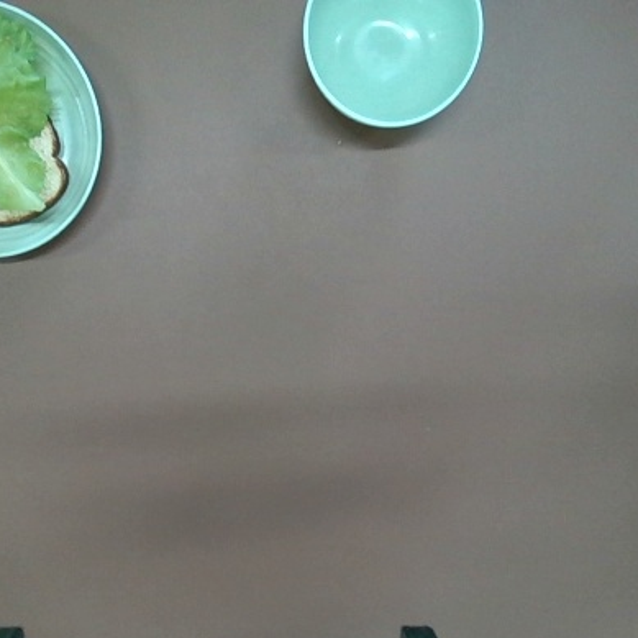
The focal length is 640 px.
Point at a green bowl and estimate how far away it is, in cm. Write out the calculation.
Location: (389, 61)
Endpoints: (309, 63), (476, 63)
Size in the image = 476 − 309 = 167 px
True size ≈ 12.9 cm
Distance from the camera = focal length × true size ÷ size in the image = 640 × 12.9 ÷ 167 = 49.4 cm
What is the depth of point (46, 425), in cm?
58.5
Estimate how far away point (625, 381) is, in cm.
57.8
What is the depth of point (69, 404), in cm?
58.0
